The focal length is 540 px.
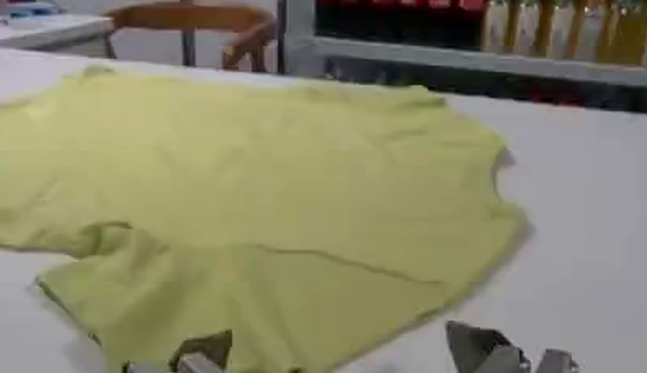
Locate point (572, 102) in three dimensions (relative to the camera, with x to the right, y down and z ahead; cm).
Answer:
(66.3, -22.2, 144.7)

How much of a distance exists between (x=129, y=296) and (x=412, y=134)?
0.330m

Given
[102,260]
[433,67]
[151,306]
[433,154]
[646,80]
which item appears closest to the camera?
[151,306]

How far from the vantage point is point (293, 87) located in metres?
0.674

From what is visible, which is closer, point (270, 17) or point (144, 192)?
point (144, 192)

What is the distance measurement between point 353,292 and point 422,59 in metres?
1.177

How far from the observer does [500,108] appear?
2.098 ft

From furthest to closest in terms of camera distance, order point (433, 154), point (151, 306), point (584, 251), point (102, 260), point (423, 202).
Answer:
point (433, 154), point (423, 202), point (584, 251), point (102, 260), point (151, 306)

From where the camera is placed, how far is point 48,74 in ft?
2.386

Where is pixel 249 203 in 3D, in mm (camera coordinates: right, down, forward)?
(-52, 12, 380)

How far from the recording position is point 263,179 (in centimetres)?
42.1

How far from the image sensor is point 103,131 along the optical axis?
51.0 centimetres

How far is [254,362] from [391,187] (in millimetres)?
213

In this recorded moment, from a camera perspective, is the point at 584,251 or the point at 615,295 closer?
the point at 615,295

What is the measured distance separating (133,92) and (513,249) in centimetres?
48.3

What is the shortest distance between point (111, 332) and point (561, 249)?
0.872ft

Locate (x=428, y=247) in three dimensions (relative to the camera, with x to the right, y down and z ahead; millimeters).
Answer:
(65, 38, 330)

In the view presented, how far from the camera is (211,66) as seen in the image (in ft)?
7.253

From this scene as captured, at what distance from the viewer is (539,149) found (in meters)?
0.514

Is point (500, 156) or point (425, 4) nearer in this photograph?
point (500, 156)

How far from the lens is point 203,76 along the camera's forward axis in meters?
0.737

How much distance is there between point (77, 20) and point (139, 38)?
113.1cm

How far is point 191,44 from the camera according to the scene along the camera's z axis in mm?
2184
